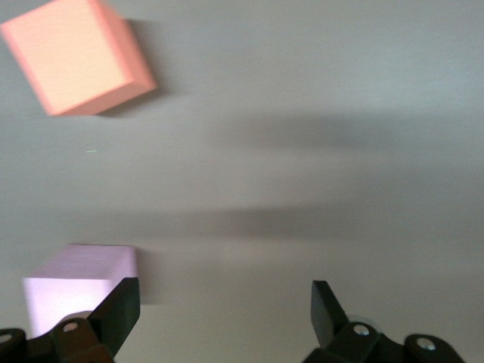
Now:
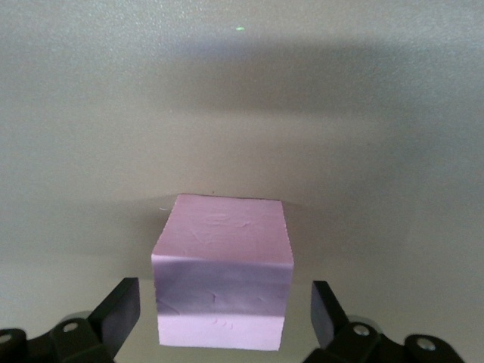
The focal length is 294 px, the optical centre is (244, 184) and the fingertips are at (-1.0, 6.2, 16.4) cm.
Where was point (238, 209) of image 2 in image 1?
[99, 252]
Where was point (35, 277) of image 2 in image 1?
out of view
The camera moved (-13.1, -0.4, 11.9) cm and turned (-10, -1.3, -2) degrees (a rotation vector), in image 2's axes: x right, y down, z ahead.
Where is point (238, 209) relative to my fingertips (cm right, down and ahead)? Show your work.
Same point in image 1: (99, 252)
Lens distortion: small
Without the rotation = (99, 252) rotated by (10, 1.3, 2) degrees = (109, 194)
Shift in x = 109 - 238 = -129 px
Pixels from centre = 109 - 244 = -135 px
Depth = (focal length · move right - pixels from centre · move ahead) / shift = (294 · (-13.1) - (-135) · 11.9) / (-129) = (-3851.4 - (-1606.5)) / (-129) = -2244.9 / (-129) = 17.4 cm
Right of the camera = (x - centre x) · depth / focal length = (238 - 244) · 17.4 / 294 = -0.4 cm
Down from the camera = (y - centre y) · depth / focal length = (209 - 184) · 17.4 / 294 = 1.5 cm
From the fingertips = (right, down, depth) - fingertips = (-0.4, 1.5, 17.4) - (-1.0, 6.2, 16.4) = (0.6, -4.7, 1.0) cm
Between the fingers? no
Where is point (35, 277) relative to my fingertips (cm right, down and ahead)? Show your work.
Same point in image 1: out of view, so can't triangulate
Depth by eye ≈ 20.9 cm
Right of the camera ≈ -15.0 cm
Down from the camera ≈ 6.7 cm
From the fingertips = (right, down, depth) - fingertips = (-15.0, 6.7, 20.9) - (-1.0, 6.2, 16.4) = (-14.0, 0.5, 4.5) cm
Between the fingers? no
